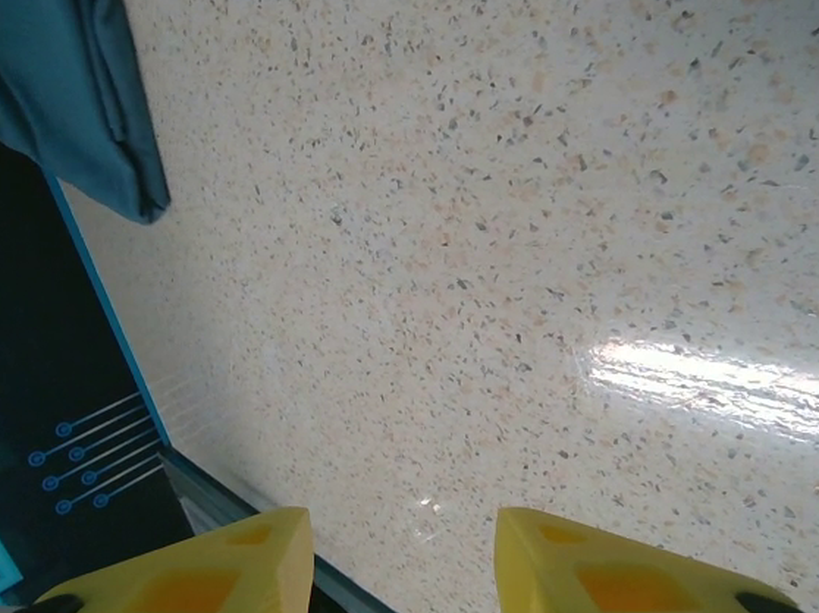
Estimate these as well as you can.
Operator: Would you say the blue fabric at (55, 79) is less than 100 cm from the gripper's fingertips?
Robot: yes
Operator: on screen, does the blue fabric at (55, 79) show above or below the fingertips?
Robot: above
